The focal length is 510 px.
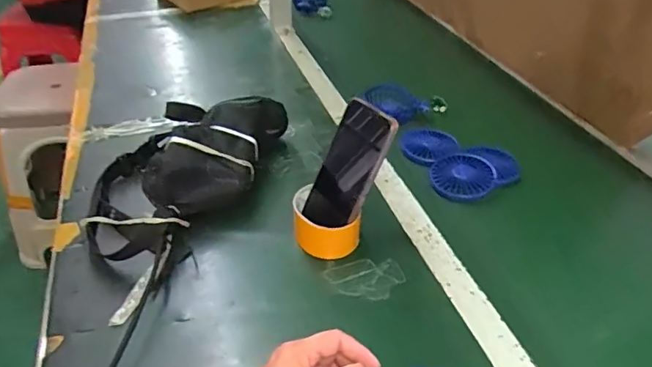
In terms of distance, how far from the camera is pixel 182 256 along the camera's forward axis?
575 mm

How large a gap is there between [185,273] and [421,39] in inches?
29.93

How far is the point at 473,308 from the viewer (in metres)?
0.526

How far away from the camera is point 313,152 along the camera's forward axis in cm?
76.1

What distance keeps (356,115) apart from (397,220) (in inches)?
5.68

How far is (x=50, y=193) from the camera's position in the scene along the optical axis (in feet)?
5.408

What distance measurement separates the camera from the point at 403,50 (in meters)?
1.101

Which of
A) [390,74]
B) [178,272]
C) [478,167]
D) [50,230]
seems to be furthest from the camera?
[50,230]

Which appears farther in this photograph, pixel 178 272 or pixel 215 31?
pixel 215 31

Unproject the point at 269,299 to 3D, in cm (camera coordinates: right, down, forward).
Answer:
(-5.9, 12.1, 53.3)

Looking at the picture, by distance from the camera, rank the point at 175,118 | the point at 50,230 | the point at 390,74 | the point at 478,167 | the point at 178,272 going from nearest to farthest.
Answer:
the point at 178,272, the point at 478,167, the point at 175,118, the point at 390,74, the point at 50,230

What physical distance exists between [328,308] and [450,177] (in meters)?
0.275

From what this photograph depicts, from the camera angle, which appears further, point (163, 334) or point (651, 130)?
point (651, 130)

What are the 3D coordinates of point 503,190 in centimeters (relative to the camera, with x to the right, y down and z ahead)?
(24.4, 1.0, 70.9)

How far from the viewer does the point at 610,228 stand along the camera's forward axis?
0.674 m

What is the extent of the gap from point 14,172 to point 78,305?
1.019 meters

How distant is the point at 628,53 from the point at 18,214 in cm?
146.8

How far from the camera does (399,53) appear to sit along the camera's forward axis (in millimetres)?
1099

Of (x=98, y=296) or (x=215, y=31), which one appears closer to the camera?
(x=98, y=296)

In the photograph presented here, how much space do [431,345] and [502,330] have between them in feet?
0.255

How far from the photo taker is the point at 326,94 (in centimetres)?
92.9

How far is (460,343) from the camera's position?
1.599 feet

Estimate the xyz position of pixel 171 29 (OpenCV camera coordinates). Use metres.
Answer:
(-0.352, -0.352, 1.170)
